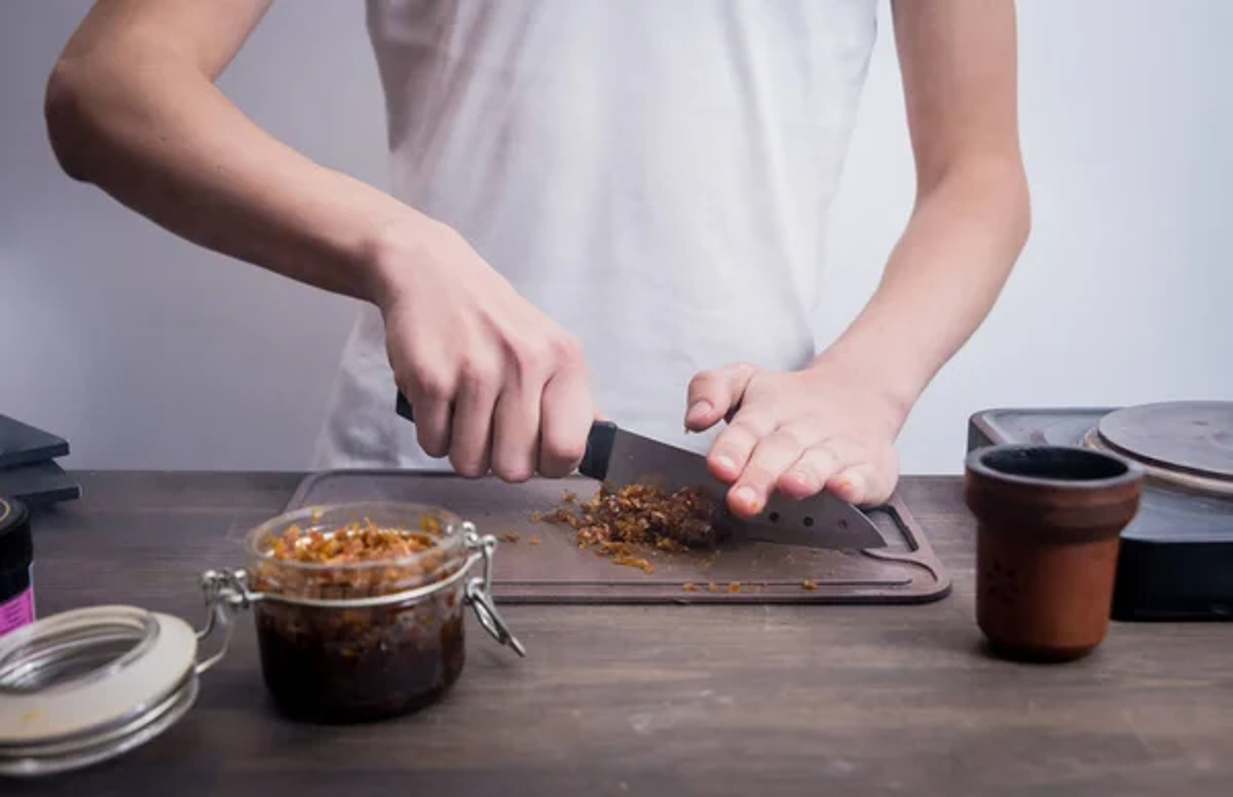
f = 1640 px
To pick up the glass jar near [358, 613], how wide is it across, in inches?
4.2

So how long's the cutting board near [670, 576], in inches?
14.6

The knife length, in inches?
11.8

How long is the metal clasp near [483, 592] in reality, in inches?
2.8

